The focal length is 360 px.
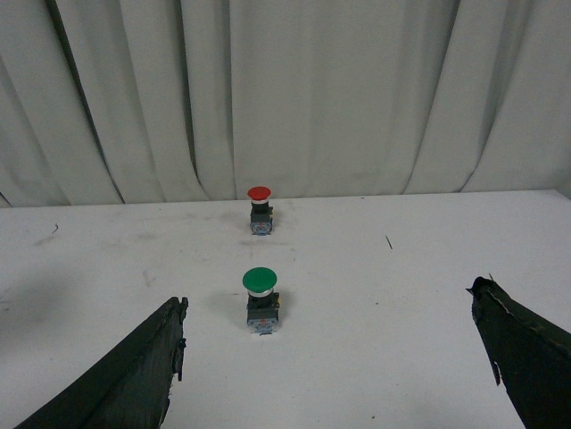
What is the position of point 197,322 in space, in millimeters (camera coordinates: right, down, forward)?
(-111, 130, 445)

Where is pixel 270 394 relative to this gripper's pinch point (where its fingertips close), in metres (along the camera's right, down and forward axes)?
(-0.024, 0.156, 0.259)

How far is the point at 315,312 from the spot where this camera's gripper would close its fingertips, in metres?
0.367

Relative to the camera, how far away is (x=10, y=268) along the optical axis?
0.553m

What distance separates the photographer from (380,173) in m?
0.682

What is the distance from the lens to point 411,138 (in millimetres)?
641

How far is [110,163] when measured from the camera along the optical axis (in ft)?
2.148

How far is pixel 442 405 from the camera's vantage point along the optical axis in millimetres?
344

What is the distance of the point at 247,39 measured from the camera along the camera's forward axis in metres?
0.538

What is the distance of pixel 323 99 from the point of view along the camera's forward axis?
596 mm

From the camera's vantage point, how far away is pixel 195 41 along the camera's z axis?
53.4 cm

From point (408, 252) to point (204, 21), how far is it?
46.6 centimetres

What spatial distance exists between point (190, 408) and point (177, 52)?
19.50 inches

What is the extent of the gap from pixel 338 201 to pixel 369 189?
0.067 m

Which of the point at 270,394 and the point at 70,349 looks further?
the point at 70,349

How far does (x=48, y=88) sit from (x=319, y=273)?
0.532 m

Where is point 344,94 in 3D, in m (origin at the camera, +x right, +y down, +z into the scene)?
(0.098, -0.207, 0.590)

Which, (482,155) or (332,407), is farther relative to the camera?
(482,155)

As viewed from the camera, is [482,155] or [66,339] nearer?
[66,339]

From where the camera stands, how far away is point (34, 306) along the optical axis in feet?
1.572

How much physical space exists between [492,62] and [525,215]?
275mm

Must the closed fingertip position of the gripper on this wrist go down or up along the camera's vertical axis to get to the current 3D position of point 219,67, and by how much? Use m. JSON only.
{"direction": "up", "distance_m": 0.263}

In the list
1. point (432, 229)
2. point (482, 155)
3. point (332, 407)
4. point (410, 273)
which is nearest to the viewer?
point (332, 407)

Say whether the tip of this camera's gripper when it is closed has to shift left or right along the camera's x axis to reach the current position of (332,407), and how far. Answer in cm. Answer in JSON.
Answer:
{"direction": "right", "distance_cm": 3.7}

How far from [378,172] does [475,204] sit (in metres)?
0.196

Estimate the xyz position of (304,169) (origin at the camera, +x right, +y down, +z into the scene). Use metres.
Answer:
(0.035, -0.093, 0.674)

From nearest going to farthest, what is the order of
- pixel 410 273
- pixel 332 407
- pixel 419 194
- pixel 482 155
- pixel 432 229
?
pixel 332 407, pixel 410 273, pixel 432 229, pixel 482 155, pixel 419 194
